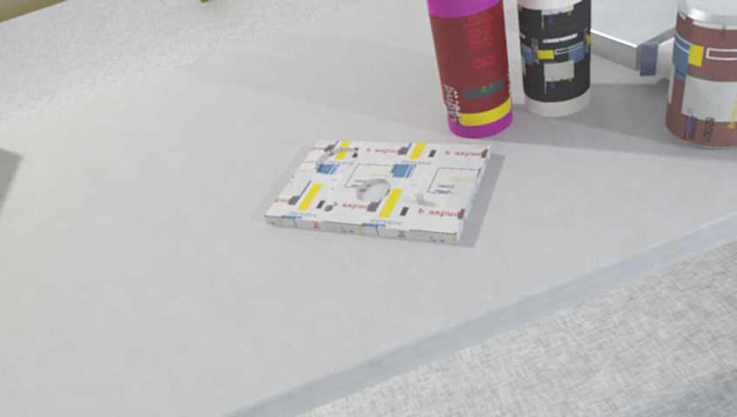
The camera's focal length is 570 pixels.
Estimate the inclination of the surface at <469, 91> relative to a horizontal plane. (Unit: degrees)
Approximately 90°
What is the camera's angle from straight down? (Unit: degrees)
Approximately 51°
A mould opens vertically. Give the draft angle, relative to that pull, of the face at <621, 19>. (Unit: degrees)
Approximately 90°
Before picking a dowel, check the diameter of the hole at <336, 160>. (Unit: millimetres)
Approximately 43 mm
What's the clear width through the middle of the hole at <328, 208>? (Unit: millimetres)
Approximately 9 mm
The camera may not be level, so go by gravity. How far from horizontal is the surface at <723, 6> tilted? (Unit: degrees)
Approximately 0°
